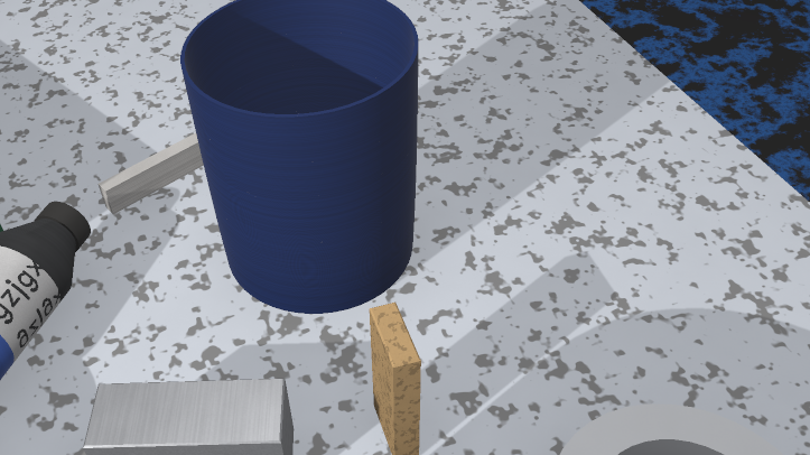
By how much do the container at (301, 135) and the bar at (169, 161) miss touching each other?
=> 2.1 inches.
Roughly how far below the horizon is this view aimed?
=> 44 deg.
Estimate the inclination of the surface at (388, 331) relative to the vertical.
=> 89 deg.
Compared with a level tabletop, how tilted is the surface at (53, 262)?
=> 60 deg.
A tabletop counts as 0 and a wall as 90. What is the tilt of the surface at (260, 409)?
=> 0 deg.
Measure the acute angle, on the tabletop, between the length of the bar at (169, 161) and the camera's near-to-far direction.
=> 47 deg.
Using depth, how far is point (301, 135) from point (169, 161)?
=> 7.6 inches.
